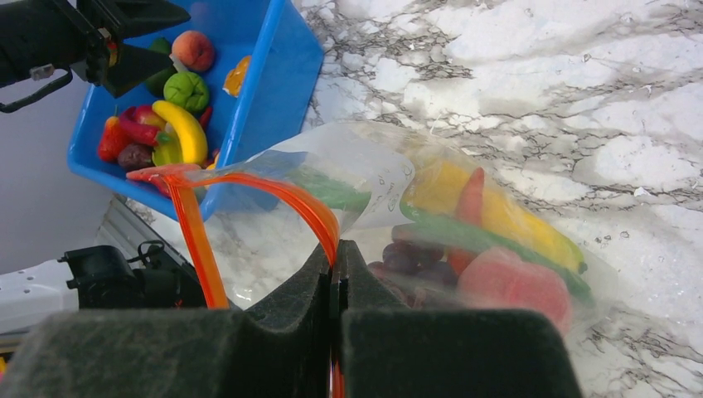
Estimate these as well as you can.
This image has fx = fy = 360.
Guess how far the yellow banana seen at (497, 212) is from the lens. 30.4 centimeters or so.
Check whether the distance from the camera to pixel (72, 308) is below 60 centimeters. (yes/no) yes
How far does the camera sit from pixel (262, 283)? 47.6 centimeters, roughly.
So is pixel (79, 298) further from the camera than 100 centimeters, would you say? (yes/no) no
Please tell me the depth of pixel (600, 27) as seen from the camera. Estimated at 32.9 centimeters.
